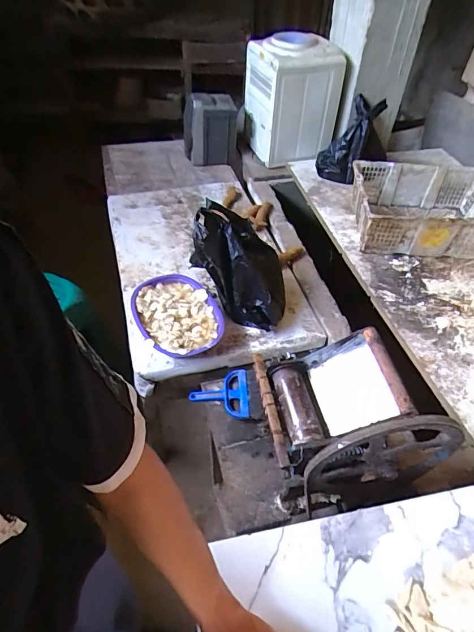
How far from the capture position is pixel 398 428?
1.871ft

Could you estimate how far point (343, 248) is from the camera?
141.2 cm

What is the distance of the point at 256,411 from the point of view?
0.946 metres

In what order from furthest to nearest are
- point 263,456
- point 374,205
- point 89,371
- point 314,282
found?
point 374,205 → point 314,282 → point 263,456 → point 89,371

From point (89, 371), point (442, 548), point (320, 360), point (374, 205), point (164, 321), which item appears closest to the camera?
point (89, 371)

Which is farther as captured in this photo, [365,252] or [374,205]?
[374,205]

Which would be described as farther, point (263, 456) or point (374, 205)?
point (374, 205)

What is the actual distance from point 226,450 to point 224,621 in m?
0.444

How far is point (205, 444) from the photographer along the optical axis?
1540 mm

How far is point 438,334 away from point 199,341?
66.9cm

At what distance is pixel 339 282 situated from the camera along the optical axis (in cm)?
134.4

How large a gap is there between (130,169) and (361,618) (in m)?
1.753

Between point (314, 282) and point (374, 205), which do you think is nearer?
point (314, 282)

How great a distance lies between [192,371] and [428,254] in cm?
90.5

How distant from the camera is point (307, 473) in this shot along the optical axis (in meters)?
0.638

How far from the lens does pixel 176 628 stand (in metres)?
1.151

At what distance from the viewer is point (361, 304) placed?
4.154 ft

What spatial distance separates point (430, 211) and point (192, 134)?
0.982 metres

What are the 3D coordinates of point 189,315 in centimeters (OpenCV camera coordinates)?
(-12.9, -0.1, 109.5)

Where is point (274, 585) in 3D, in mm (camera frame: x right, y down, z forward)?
(50, 359, 539)

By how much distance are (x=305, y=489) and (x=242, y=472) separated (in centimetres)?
13.5

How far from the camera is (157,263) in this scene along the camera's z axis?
1324mm

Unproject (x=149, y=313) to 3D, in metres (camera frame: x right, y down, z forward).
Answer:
(-0.238, -0.007, 1.103)
